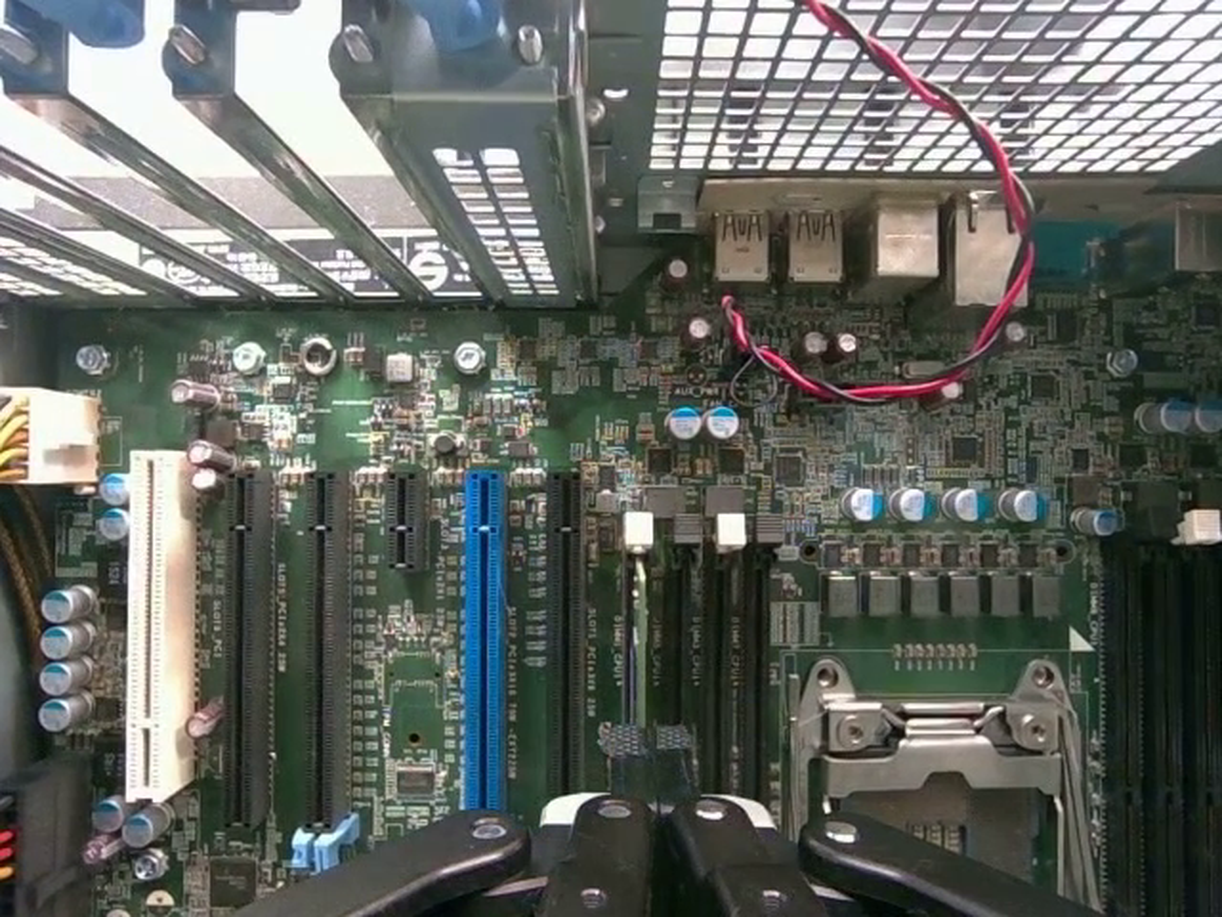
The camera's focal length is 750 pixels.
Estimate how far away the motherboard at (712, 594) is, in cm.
19.8
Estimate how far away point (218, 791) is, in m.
0.20
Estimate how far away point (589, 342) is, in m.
0.20
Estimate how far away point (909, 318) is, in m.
0.20
